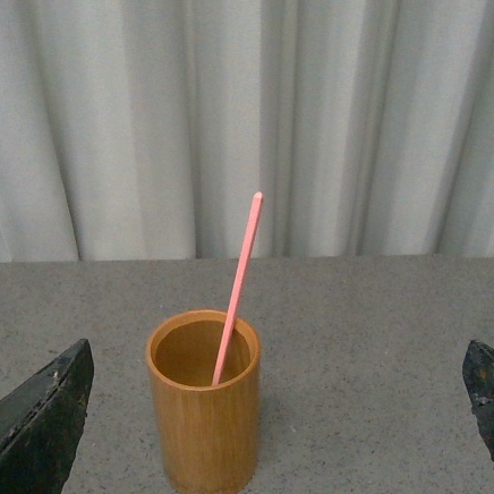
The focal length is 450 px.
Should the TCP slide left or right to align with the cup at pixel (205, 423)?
left
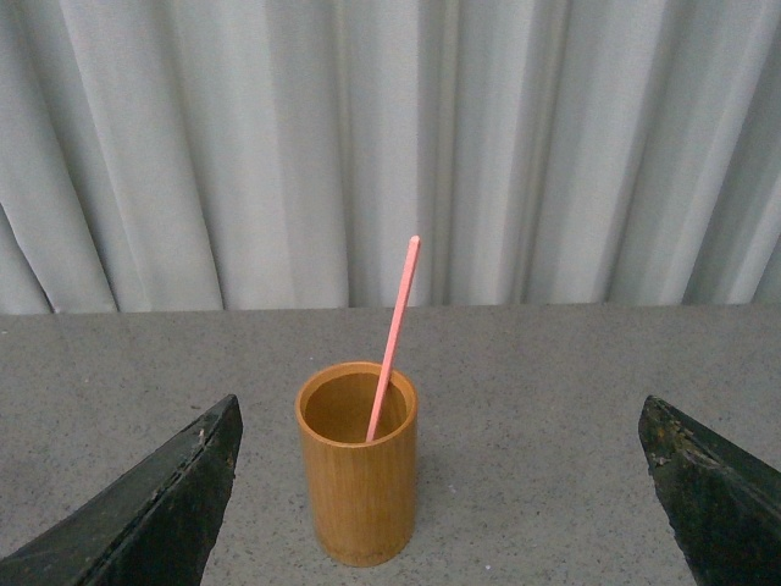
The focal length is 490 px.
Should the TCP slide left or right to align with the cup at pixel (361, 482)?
left
